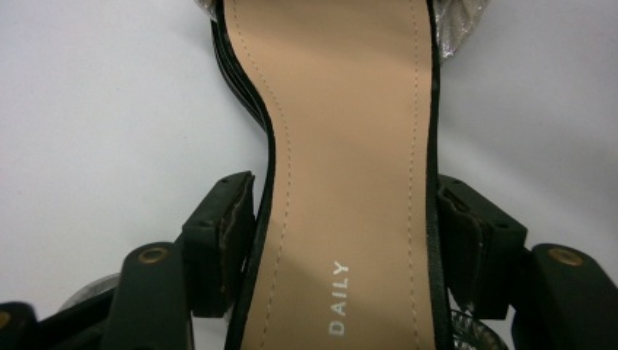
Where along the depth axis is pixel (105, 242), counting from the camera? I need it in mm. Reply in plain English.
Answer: Along the camera's viewing axis, pixel (105, 242) is 120 mm out.
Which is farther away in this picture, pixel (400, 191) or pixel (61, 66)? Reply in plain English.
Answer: Ranking pixel (400, 191) and pixel (61, 66) by depth, the farther comes out as pixel (61, 66).
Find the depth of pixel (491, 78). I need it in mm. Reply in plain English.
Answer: The camera is separated from pixel (491, 78) by 125 mm.
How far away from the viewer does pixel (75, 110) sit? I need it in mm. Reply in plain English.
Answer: Pixel (75, 110) sits 129 mm from the camera.
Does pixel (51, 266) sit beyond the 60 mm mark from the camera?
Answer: Yes
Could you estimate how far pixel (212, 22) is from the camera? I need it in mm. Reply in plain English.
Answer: From where the picture was taken, pixel (212, 22) is about 130 mm away.
